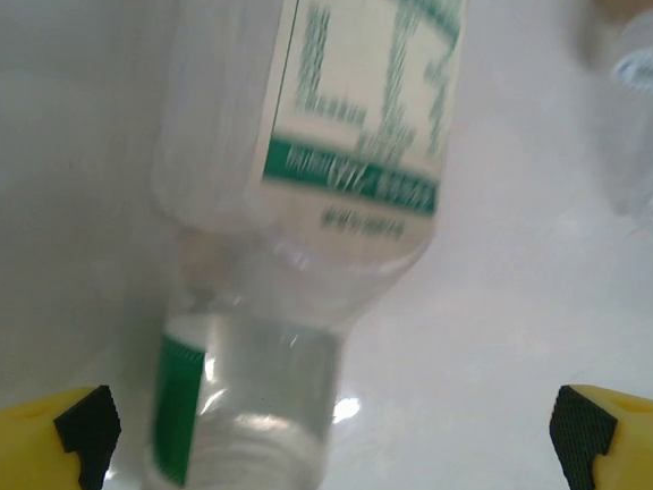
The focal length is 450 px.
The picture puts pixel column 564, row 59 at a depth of 0.21 m.
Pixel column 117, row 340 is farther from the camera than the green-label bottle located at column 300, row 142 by 0.04 m.
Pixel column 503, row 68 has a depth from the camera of 0.19 m.
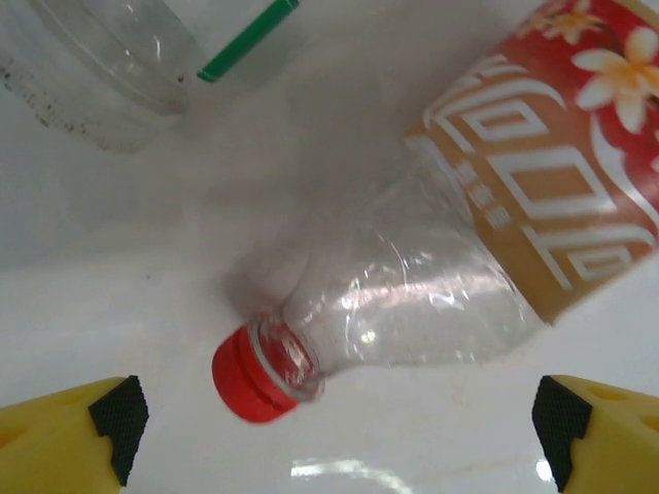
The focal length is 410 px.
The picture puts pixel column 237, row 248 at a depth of 0.14 m.
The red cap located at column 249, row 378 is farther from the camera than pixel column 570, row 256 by 0.03 m.
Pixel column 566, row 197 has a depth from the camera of 0.08 m.
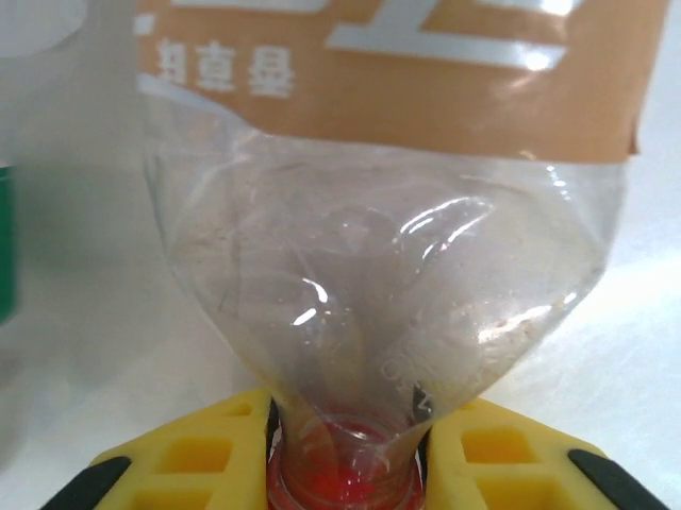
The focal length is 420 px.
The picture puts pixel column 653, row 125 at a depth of 0.08 m.
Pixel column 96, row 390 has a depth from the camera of 0.10 m.
